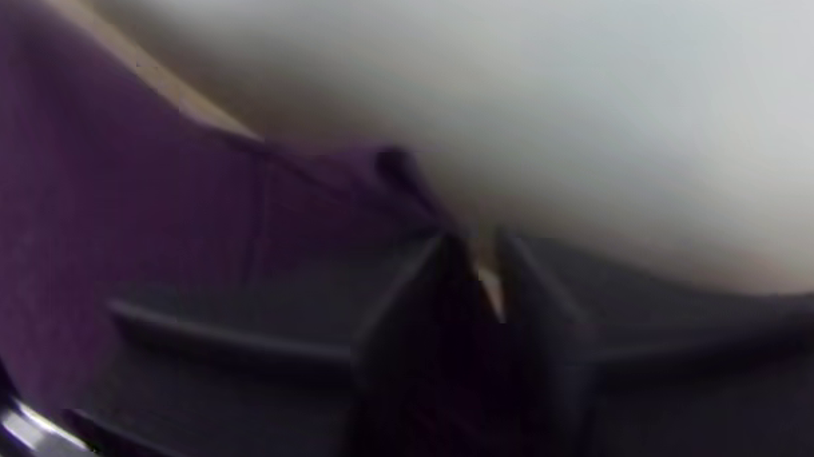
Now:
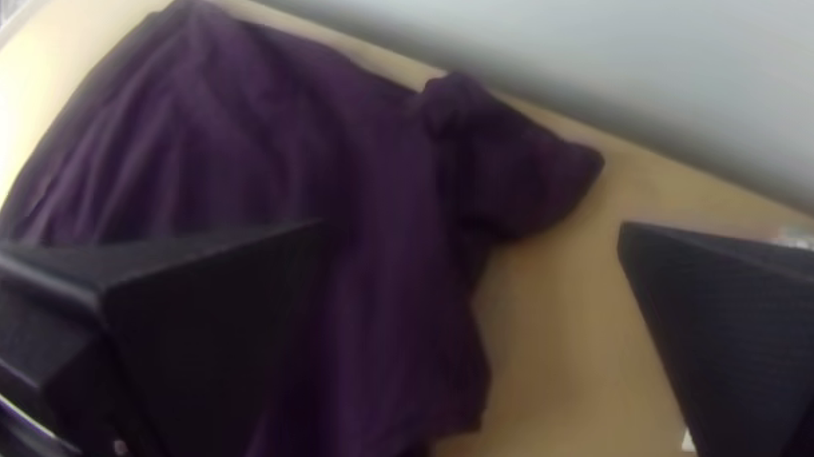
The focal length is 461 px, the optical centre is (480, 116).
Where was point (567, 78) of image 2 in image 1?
[552, 199]
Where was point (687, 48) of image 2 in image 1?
[781, 175]
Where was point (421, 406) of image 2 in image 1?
out of view
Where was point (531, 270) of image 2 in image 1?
out of view
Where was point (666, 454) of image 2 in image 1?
out of view
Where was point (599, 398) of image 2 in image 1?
out of view
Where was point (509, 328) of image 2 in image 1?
out of view
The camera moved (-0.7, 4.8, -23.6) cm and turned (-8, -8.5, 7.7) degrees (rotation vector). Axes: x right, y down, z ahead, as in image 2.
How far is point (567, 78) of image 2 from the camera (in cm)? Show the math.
In image 1: (552, 199)
Lens distortion: small
Without the rotation = (552, 199) rotated by (8, 8.5, -7.7) degrees = (629, 120)
Parallax in x = 629 − 567 = 62 px
Pixels from centre = 629 − 480 = 149 px
Depth = (focal length × move right − pixels from centre × move ahead) ÷ parallax = (461 × (-0.7) − 149 × (-23.6)) ÷ 62 = (-322.7 − (-3516.4)) ÷ 62 = 3193.7 ÷ 62 = 51.5 cm
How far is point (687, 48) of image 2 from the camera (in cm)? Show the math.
In image 1: (781, 175)
Lens distortion: too large to triangulate
Estimated depth ≈ 42.8 cm
